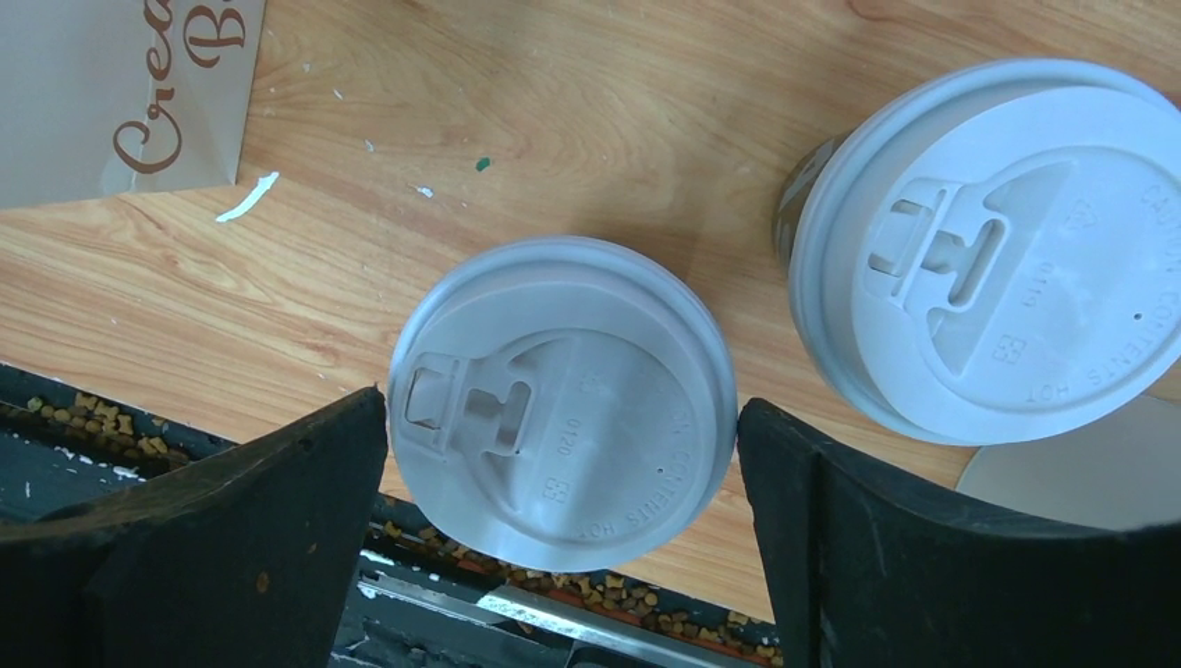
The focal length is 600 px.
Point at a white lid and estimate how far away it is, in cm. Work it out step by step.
Pixel: (563, 400)
Endpoints: (562, 237), (562, 571)
Size in the image = 571 - 237 = 334 px
Real size ≈ 8.4 cm
Depth = focal length * real size / size in the image = 600 * 8.4 / 334 = 15.1 cm
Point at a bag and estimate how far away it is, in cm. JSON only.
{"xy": [124, 70], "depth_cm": 16.1}
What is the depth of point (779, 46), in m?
0.208
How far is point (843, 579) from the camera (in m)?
0.086
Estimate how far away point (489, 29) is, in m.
0.212
